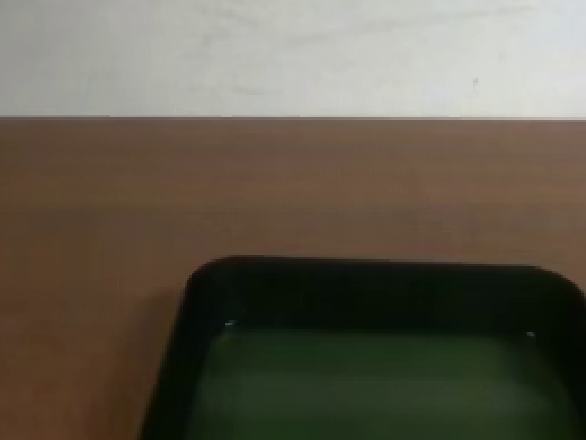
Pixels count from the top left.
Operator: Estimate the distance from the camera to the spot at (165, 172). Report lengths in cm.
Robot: Approximately 54.0 centimetres.
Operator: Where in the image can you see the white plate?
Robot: White plate not found.
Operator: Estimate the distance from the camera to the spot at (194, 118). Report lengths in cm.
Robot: Approximately 63.0 centimetres.
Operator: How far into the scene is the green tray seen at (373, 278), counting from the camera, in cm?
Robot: Approximately 36.7 centimetres.
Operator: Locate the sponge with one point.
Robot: Can't see any sponge.
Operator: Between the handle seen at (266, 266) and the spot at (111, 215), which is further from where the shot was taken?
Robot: Not in view.
